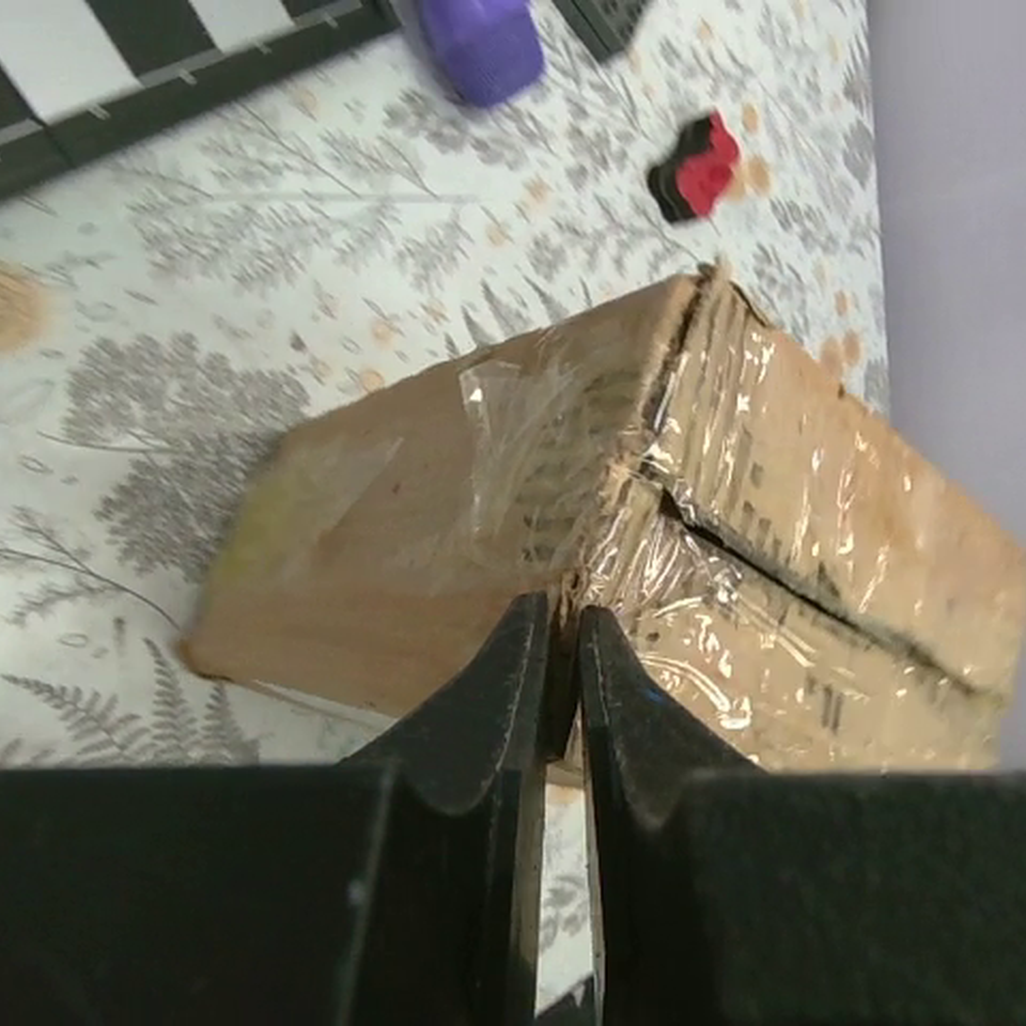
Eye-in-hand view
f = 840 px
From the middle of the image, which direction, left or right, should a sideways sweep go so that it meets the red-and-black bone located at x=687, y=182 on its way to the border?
Right
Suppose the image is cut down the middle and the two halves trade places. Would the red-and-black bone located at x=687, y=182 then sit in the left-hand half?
Yes
